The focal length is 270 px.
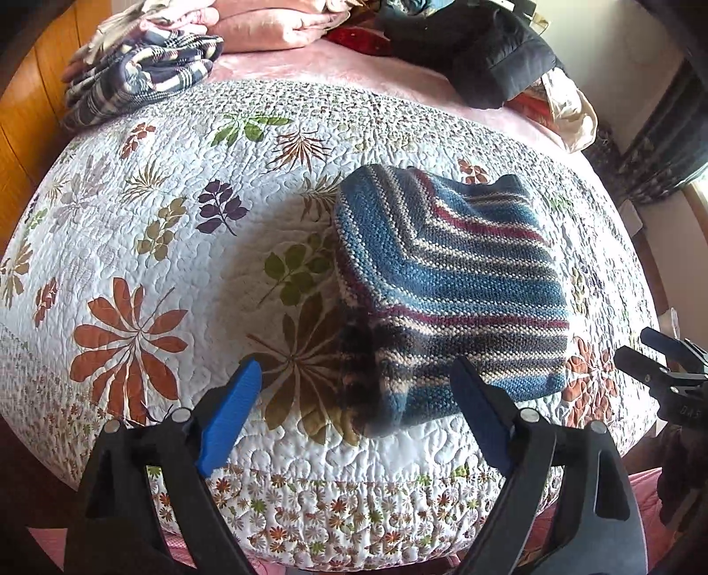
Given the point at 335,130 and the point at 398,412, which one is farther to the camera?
the point at 335,130

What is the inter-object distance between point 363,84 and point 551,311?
0.590m

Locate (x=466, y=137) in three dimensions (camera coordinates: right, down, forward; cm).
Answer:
(22.0, -30.7, 44.7)

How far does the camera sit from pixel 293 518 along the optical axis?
16.2cm

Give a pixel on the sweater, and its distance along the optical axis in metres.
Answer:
(447,283), 0.232 metres

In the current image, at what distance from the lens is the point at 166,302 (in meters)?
0.220

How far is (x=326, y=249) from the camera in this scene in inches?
10.82

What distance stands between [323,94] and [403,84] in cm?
25.3

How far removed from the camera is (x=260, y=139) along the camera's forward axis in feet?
1.119

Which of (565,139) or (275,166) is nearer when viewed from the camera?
(275,166)

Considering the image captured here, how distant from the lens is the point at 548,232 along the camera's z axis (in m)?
0.365

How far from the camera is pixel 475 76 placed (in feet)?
1.483

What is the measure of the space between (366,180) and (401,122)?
11.20 inches

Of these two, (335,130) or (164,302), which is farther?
(335,130)

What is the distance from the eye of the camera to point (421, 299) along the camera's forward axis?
217mm

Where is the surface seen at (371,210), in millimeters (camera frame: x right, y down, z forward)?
(13, -69, 225)

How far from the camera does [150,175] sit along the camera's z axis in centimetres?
28.2
